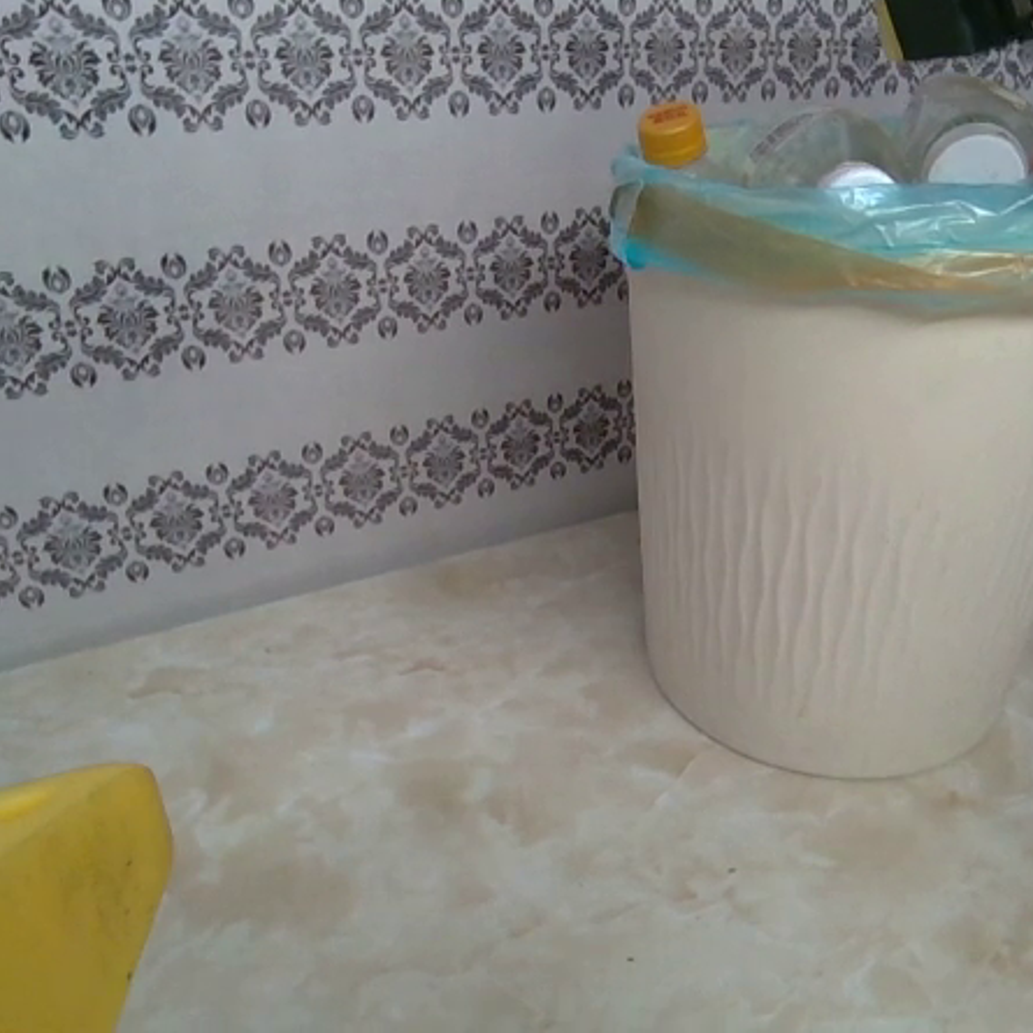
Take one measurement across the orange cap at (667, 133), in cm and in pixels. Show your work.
True span ≈ 3.0 cm
Opposite edges: (639, 133), (704, 133)
Apparent span = 704 - 639 = 65 px
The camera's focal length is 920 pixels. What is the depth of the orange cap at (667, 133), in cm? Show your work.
Distance from the camera = focal length × true span / apparent span = 920 × 3.0 / 65 = 42.5 cm
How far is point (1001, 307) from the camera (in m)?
0.34
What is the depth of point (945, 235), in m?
0.33
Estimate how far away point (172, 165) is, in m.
0.50
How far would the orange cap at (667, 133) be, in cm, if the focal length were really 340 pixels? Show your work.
Distance from the camera = focal length × true span / apparent span = 340 × 3.0 / 65 = 15.7 cm
